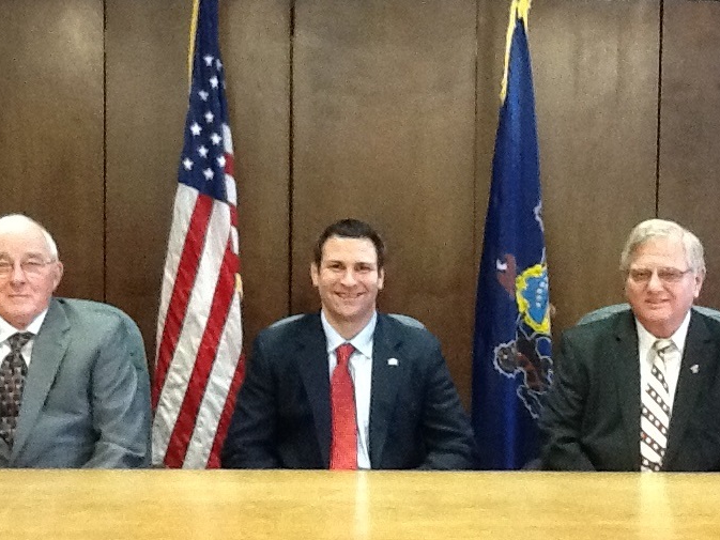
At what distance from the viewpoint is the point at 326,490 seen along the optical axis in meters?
1.72

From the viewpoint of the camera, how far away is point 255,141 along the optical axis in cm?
351

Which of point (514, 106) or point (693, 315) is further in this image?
point (514, 106)

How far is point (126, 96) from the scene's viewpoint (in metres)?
3.47

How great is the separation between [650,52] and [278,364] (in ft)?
6.91

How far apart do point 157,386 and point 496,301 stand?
1.33 meters

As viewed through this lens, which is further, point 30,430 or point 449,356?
point 449,356

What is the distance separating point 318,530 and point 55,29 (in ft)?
8.86

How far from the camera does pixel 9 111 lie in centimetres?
345

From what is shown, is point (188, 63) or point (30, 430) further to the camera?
point (188, 63)

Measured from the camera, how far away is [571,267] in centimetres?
361

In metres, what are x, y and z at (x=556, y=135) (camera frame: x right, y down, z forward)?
(0.80, -0.55, 3.57)

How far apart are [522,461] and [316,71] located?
174 centimetres

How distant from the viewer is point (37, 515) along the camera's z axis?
4.98 feet

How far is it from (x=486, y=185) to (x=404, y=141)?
1.24 ft

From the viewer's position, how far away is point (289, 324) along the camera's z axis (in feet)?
8.66

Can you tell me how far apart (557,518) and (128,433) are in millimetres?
1273

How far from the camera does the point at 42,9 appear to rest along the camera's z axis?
344cm

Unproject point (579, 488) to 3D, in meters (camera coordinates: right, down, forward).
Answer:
(0.44, 0.44, 1.77)

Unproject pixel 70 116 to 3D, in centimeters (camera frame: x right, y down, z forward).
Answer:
(-117, -62, 347)

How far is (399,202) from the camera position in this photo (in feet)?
11.7
